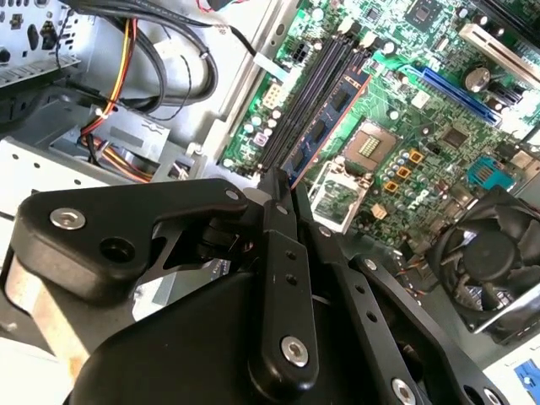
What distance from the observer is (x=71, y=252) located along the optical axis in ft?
0.20

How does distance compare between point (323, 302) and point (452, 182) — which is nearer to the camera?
point (323, 302)

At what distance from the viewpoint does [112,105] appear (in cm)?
24.7

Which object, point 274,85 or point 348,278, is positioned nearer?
point 348,278

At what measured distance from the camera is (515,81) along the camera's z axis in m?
0.29

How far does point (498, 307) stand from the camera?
0.24 m

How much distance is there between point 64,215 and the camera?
6.9cm

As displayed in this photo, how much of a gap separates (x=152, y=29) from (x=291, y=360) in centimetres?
28.7

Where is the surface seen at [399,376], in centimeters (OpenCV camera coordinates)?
(2.6, 3.5, 6.7)

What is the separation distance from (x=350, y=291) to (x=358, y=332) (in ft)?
0.05

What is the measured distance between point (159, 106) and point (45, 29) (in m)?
0.09

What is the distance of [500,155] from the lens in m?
0.32

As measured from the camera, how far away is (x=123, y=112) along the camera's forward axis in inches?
10.07

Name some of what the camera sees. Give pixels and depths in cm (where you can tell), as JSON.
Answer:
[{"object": "ram", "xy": [330, 110]}, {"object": "fan", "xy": [484, 253], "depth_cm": 27.0}]

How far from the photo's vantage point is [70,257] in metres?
0.06

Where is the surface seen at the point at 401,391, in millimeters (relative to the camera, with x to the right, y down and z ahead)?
(25, 36, 63)

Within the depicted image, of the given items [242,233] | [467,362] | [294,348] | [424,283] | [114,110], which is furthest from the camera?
[424,283]

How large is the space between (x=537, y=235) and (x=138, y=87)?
1.117ft
